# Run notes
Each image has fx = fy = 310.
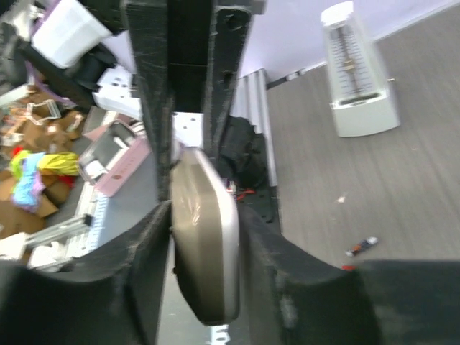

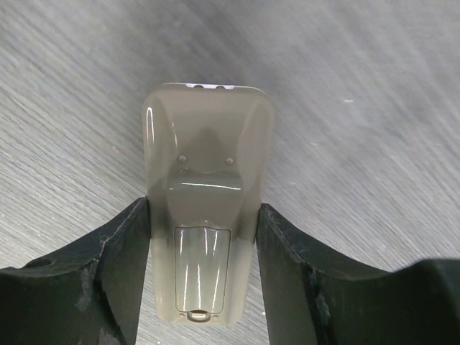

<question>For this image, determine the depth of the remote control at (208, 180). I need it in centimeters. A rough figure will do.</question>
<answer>The depth of the remote control at (208, 180) is 13 cm.</answer>
